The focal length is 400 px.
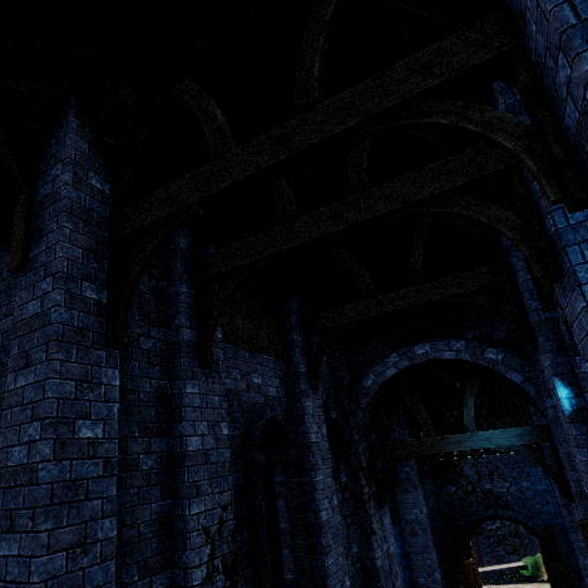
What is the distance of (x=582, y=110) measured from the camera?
2447 mm

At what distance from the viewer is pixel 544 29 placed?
8.71 ft

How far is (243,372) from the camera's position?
23.7 ft

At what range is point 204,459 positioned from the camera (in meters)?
5.22

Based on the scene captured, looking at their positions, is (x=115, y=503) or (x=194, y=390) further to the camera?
(x=194, y=390)

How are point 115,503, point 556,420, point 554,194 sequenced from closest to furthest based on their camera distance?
point 554,194 < point 115,503 < point 556,420

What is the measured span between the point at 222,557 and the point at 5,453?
297 centimetres

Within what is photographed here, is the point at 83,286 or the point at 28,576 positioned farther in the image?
the point at 83,286

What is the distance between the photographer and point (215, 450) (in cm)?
545

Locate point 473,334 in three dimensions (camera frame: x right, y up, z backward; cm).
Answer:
(455, -106, -1067)

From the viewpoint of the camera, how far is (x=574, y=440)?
6.49 metres

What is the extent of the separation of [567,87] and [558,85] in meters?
0.16

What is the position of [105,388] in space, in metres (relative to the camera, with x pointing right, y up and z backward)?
(-2.04, -1.02, -4.13)

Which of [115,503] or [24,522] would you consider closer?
[24,522]

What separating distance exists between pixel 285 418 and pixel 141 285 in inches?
168

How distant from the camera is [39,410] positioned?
140 inches

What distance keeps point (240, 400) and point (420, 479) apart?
40.1ft

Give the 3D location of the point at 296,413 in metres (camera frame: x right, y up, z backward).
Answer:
(0.01, -2.57, -8.55)

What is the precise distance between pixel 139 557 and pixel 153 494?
0.65 m

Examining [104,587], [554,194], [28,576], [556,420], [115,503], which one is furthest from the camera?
[556,420]

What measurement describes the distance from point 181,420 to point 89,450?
1.48 meters

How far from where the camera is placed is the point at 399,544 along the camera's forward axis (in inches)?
606

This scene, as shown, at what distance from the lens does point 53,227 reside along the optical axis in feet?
14.2
